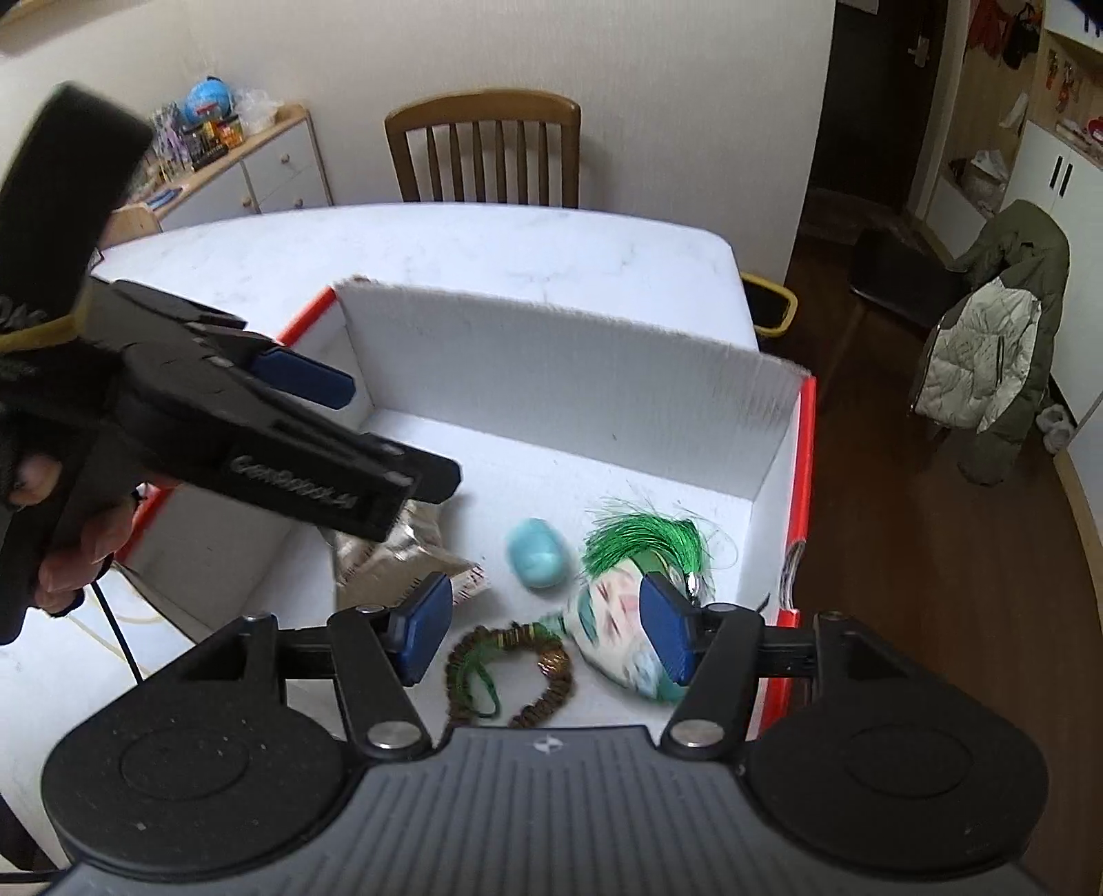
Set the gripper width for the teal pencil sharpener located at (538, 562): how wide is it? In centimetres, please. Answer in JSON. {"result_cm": 3.1}
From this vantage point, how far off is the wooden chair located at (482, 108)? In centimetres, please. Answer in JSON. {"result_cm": 93.6}
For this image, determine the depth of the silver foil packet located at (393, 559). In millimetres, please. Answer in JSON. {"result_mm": 254}
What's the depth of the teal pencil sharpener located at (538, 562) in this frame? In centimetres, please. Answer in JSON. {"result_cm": 26.8}
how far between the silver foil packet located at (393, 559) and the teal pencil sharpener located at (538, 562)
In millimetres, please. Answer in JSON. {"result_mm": 76}
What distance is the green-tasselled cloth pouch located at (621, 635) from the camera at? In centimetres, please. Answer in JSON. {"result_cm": 21.5}
